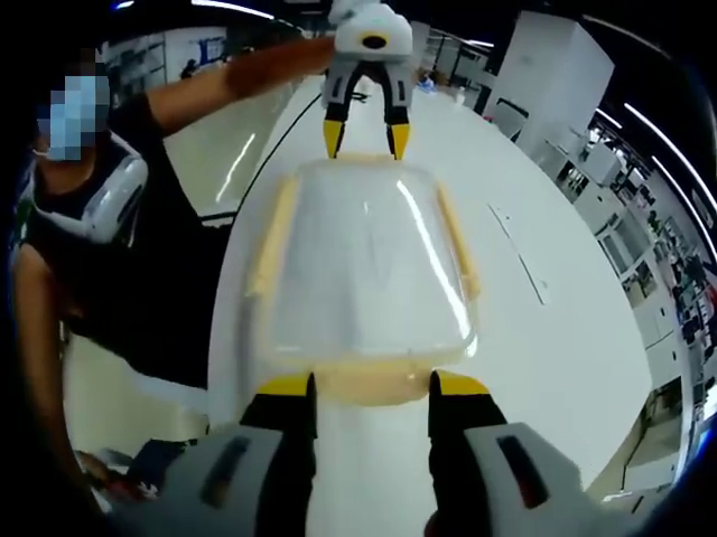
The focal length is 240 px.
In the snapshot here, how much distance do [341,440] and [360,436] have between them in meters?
0.022

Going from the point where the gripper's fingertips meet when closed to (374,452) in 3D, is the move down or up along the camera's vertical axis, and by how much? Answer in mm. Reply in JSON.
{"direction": "down", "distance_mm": 151}

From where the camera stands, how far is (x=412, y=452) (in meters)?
0.216

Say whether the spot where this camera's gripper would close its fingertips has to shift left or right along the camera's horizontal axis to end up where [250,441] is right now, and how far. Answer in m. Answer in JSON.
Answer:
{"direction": "left", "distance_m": 0.046}

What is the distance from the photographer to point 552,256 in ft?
1.546

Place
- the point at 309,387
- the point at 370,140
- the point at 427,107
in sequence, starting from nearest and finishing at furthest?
the point at 309,387 < the point at 370,140 < the point at 427,107

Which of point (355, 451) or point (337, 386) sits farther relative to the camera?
point (355, 451)

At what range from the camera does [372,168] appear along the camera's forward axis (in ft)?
0.801

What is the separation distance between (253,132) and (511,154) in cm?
262.2

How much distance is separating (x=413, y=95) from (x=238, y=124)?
7.839 feet

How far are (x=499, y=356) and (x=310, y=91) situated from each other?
134.5 cm

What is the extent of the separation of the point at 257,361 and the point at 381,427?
169mm

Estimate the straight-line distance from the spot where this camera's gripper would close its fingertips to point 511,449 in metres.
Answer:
0.089

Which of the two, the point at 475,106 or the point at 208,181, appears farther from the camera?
the point at 475,106

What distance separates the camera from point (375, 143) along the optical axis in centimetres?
61.7

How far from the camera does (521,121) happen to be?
117.1cm

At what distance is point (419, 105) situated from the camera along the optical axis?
1.021 m

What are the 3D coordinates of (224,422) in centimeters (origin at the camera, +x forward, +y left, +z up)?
(19.8, 17.4, -18.0)

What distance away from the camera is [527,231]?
0.504 metres

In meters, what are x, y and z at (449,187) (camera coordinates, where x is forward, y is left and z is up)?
(0.538, -0.196, 0.210)

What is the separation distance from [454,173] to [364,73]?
1.459ft

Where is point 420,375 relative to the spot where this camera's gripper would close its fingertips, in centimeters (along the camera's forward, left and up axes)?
(-1.2, -1.5, 0.0)

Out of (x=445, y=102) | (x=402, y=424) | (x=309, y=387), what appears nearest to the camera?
(x=309, y=387)

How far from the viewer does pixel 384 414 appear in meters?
0.241

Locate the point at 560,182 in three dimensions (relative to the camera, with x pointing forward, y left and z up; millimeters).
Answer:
(2547, -2896, 1359)

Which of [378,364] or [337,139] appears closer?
[378,364]

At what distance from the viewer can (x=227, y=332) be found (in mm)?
264
